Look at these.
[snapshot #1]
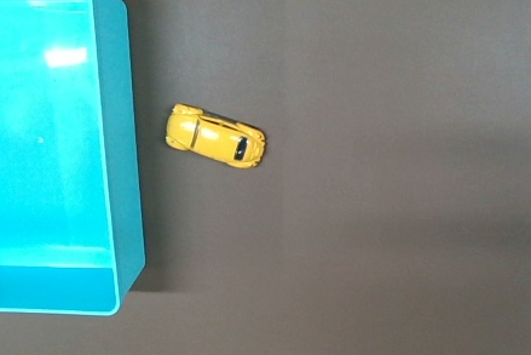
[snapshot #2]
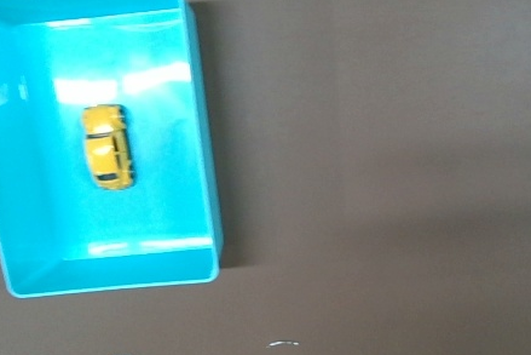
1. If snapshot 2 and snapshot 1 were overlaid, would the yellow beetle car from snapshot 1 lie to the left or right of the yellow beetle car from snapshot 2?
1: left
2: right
2
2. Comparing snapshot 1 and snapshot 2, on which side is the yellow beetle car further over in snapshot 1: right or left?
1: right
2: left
1
